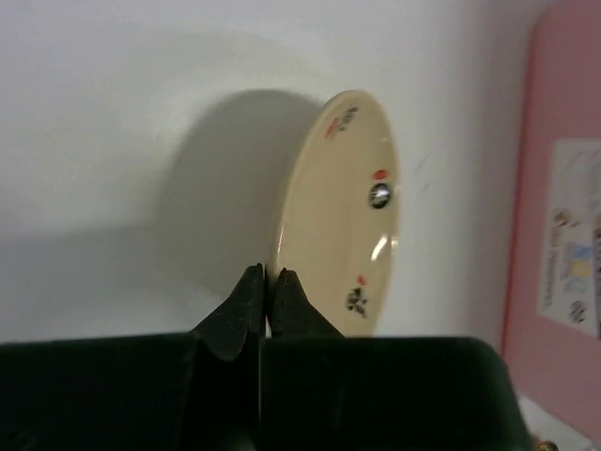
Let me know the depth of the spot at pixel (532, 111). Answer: 32.0 centimetres
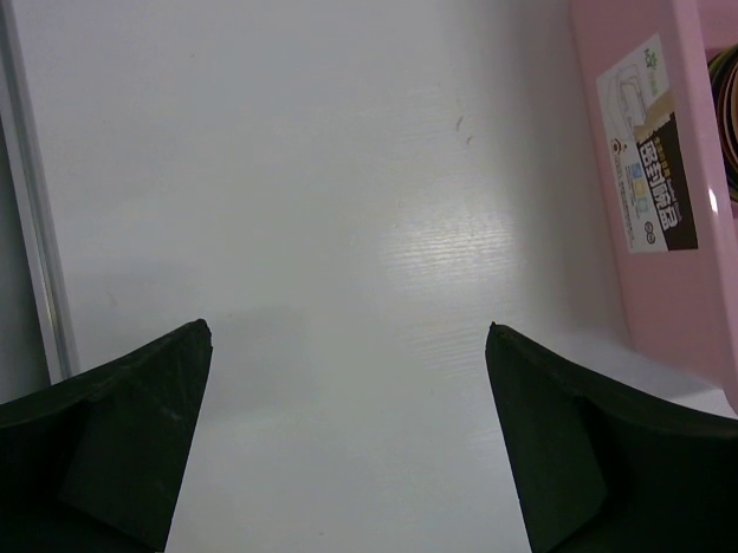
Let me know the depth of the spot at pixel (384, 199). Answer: 40.1 centimetres
